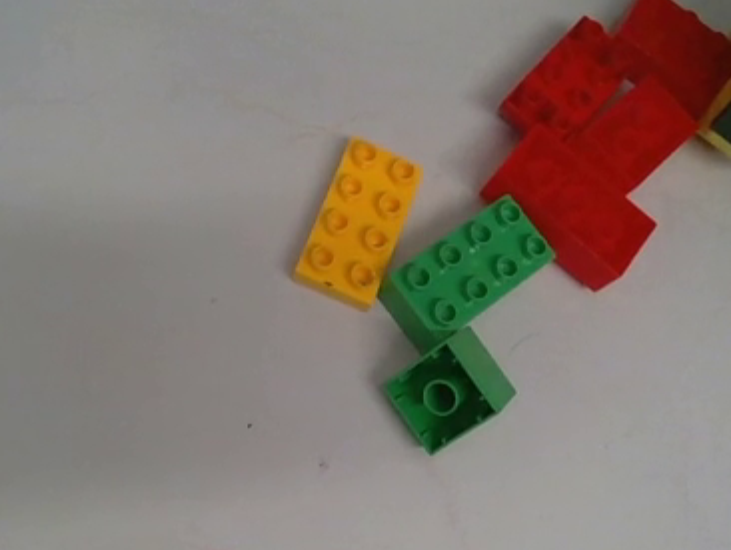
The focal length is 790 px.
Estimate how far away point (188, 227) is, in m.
0.295
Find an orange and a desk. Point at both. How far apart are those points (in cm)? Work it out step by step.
Orange: at (358, 221), depth ≈ 29.9 cm
Desk: at (88, 497), depth ≈ 26.6 cm
Offset across the image ≈ 13.6 cm
Depth offset = 29.9 - 26.6 = 3.3 cm
Straight-line distance = √(offset across the image² + depth offset²) = √(13.6² + 3.3²) = 14.0 cm
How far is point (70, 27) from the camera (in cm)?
30.2
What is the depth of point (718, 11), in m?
0.378
